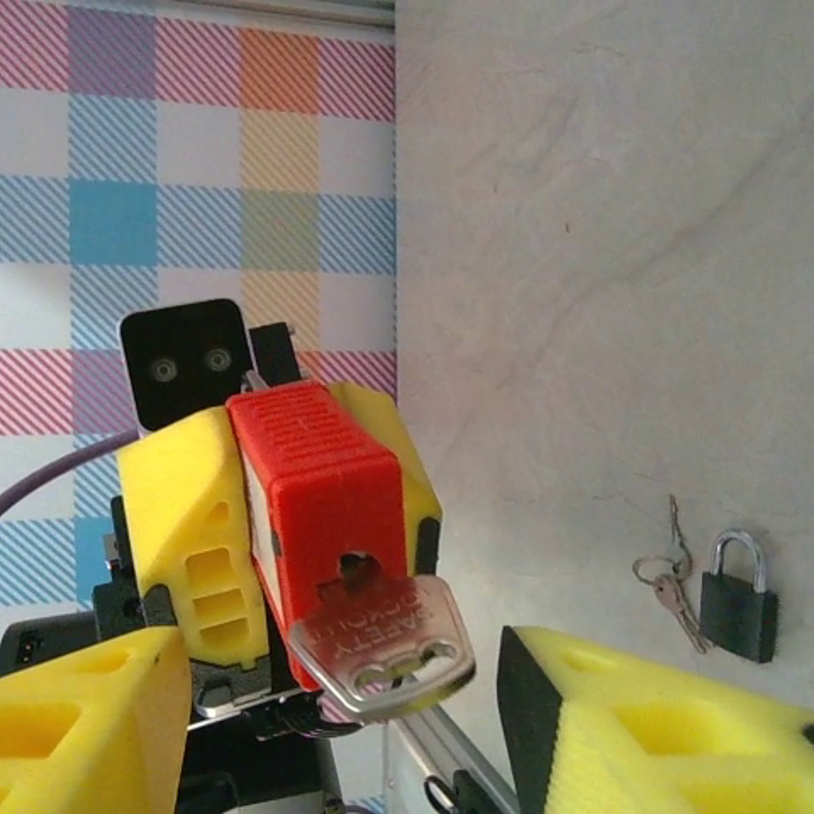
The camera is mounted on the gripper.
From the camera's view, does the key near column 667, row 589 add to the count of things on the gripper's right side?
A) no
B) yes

B

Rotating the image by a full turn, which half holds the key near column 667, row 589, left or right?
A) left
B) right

B

